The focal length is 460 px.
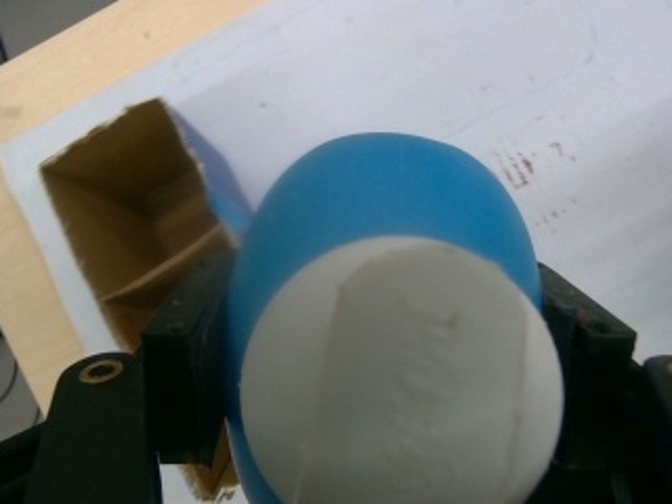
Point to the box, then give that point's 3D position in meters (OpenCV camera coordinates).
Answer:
(135, 225), at (-0.185, -0.024, 0.412)

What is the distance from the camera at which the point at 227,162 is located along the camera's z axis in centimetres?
45.7

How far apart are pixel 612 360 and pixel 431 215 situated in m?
0.037

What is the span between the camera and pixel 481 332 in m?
0.059

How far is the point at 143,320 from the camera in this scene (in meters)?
0.333

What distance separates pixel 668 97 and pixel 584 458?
50.3cm

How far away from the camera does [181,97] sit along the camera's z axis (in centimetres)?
45.9

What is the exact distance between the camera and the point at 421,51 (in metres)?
0.455

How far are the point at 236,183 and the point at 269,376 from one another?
0.396m

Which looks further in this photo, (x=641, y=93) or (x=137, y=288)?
(x=641, y=93)

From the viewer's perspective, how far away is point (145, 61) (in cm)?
46.9

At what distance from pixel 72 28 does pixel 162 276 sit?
0.352 meters

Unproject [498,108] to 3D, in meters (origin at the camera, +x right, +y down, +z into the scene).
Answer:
(0.160, -0.141, 0.453)

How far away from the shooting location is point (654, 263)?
0.451 metres

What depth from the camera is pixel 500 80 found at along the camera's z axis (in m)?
0.453

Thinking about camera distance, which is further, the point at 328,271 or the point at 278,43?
the point at 278,43

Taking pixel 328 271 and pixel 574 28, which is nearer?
pixel 328 271

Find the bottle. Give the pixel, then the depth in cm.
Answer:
(379, 305), 6.0 cm

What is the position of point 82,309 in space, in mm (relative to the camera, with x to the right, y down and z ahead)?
(-267, 61, 469)
